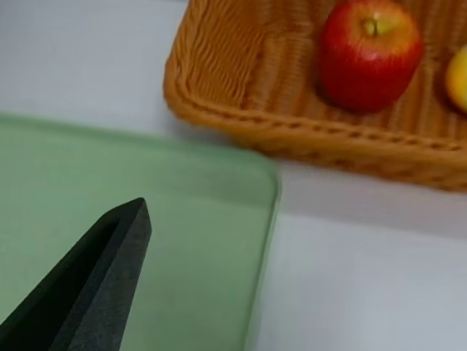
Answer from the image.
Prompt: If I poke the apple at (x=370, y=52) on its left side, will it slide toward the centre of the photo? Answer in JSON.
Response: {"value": "no"}

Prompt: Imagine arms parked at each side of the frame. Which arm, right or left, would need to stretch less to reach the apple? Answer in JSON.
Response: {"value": "right"}

